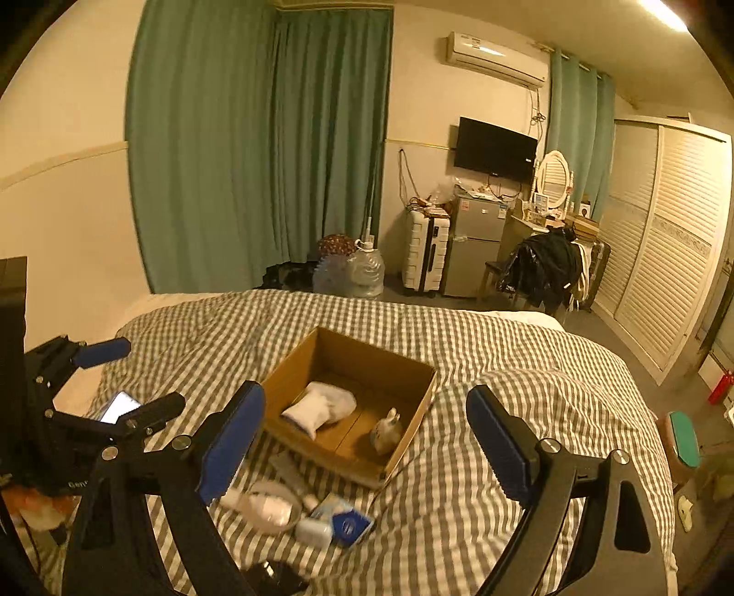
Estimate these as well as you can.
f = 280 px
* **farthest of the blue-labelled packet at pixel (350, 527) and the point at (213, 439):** The blue-labelled packet at pixel (350, 527).
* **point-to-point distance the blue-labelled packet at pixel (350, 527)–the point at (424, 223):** 184.2 cm.
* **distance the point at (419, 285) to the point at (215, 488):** 210.8 cm.
